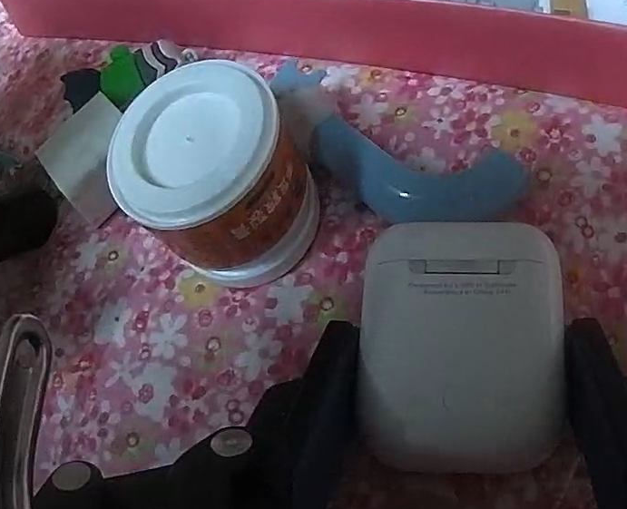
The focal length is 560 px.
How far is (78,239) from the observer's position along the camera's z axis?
16.9cm

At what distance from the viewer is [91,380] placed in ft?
0.462

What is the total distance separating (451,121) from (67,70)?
163 mm

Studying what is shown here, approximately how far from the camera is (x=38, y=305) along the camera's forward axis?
15.9 centimetres

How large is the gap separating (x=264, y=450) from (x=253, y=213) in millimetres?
52

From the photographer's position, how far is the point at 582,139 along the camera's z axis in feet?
0.461

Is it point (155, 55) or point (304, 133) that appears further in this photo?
point (155, 55)

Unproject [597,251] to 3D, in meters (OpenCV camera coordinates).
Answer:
(0.069, 0.000, 0.125)

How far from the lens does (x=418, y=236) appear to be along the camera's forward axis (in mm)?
110

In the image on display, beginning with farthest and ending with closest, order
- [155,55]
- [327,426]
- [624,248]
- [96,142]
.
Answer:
[155,55] → [96,142] → [624,248] → [327,426]

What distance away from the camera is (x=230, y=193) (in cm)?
10.9

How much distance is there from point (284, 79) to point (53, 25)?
143 millimetres

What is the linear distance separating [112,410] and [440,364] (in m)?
0.086

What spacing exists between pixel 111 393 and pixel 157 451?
21 mm

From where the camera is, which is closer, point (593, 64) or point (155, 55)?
point (593, 64)

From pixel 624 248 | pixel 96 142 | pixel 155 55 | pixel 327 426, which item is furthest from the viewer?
pixel 155 55

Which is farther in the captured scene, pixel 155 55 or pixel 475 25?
pixel 155 55

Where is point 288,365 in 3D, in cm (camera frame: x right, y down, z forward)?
(-0.7, 2.6, 13.3)

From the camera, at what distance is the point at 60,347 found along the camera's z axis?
0.149 m

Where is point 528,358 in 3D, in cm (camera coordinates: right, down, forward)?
(3.9, 2.0, 9.7)

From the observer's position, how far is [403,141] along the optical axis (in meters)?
0.155

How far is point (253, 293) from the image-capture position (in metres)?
0.144

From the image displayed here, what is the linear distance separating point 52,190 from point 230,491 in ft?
0.452
